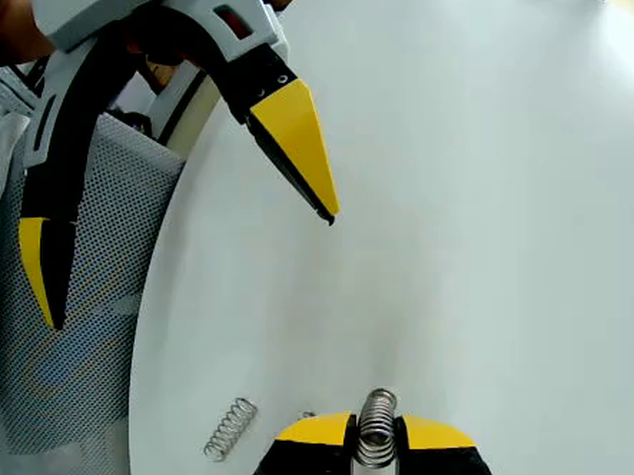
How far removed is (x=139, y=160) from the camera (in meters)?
0.224

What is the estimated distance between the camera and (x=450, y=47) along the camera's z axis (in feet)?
0.727

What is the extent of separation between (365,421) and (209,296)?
14.2 centimetres

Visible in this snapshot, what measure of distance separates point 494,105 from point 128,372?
393 mm

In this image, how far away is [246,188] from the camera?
0.219m

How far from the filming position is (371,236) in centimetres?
18.3

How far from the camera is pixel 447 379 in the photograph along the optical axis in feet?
0.475

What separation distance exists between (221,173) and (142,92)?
1.415m

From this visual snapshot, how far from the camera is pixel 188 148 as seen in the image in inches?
50.88

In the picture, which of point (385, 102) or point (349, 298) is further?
point (385, 102)

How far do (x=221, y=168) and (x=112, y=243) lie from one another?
0.115 meters

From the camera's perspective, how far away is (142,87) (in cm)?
117.2

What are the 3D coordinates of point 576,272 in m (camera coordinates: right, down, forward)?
(0.163, 0.018, 0.140)

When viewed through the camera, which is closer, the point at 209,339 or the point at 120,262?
the point at 209,339

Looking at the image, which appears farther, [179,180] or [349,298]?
[179,180]

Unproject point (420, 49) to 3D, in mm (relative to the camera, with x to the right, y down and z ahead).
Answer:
(84, -176, 228)

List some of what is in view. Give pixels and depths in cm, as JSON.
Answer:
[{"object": "held spring", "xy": [379, 421], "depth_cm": 9.4}]

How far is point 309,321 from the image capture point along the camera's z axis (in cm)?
17.6
